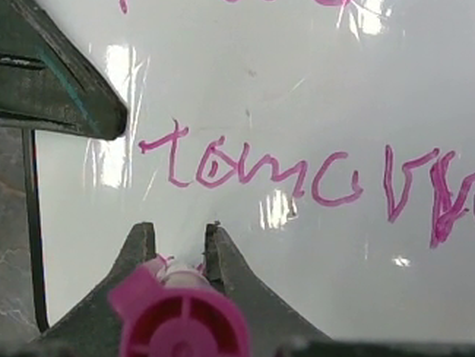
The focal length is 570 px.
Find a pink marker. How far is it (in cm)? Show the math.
Position in the image: (186, 332)
Opposite edges: (120, 350), (247, 333)
Size in pixels = sqrt((247 - 120)^2 + (350 - 333)^2) = 128 px
Physical size: about 1.4 cm
Distance = focal length * physical size / size in pixels = 570 * 1.4 / 128 = 6.2 cm
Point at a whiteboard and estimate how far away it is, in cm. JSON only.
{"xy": [374, 35], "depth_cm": 17.2}
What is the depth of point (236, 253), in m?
0.12
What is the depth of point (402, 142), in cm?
17.7
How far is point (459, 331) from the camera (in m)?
0.18
